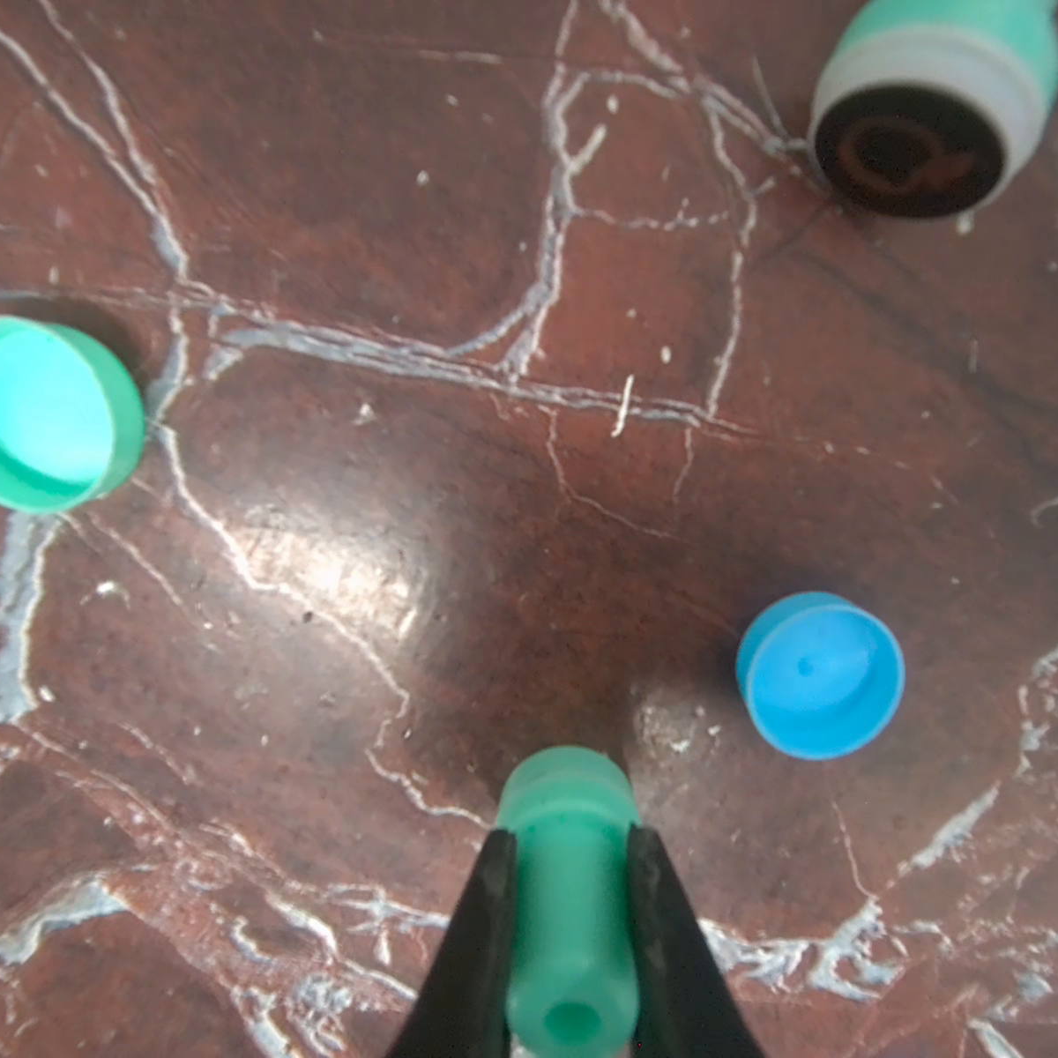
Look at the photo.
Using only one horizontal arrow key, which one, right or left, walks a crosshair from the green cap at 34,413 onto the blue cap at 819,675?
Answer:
right
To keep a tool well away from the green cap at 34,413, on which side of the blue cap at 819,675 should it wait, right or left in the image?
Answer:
right
